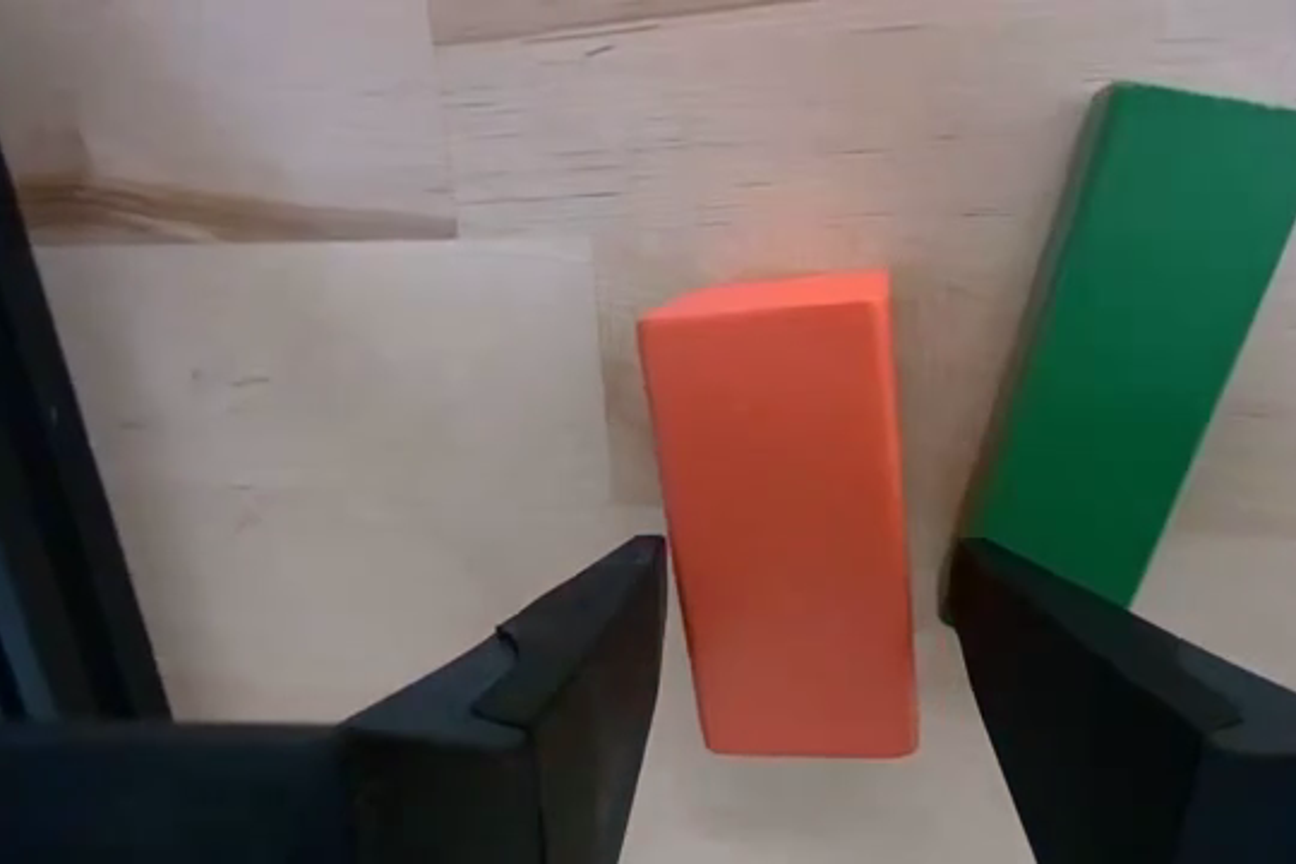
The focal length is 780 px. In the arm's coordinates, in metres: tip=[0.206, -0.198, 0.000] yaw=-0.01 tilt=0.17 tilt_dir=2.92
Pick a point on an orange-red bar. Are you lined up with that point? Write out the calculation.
Orange-red bar: at (786, 502)
Going straight down, the gripper lands at: (825, 574)
Gap right in the picture ~ -0.004 m
Gap up in the picture ~ 0.018 m
Picture right, in the arm's axes = (cos(yaw), sin(yaw)) = (cos(-0.01), sin(-0.01)) = (1.000, -0.010)
Picture up, in the arm's axes = (-sin(yaw), cos(yaw)) = (0.010, 1.000)
Move = gap right * picture right + gap up * picture up = -0.004 * (1.000, -0.010) + 0.018 * (0.010, 1.000) = (-0.004, 0.018) m
New position = tip + move = (0.206, -0.198) + (-0.004, 0.018) = (0.202, -0.180) m
Length of the move = sqrt((-0.004)**2 + 0.018**2) = 0.018 m
Lined up (within 0.02 m)? 0.018 < 0.02, so yes
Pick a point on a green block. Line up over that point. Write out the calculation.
Green block: at (1160, 337)
Going straight down, the gripper lands at: (825, 574)
Gap right in the picture ~ 0.041 m
Gap up in the picture ~ 0.034 m
Picture right, in the arm's axes = (cos(yaw), sin(yaw)) = (cos(-0.01), sin(-0.01)) = (1.000, -0.010)
Picture up, in the arm's axes = (-sin(yaw), cos(yaw)) = (0.010, 1.000)
Move = gap right * picture right + gap up * picture up = 0.041 * (1.000, -0.010) + 0.034 * (0.010, 1.000) = (0.041, 0.034) m
New position = tip + move = (0.206, -0.198) + (0.041, 0.034) = (0.247, -0.164) m
Length of the move = sqrt(0.041**2 + 0.034**2) = 0.053 m
Lined up already (within 0.02 m)? 0.053 >= 0.02, so no
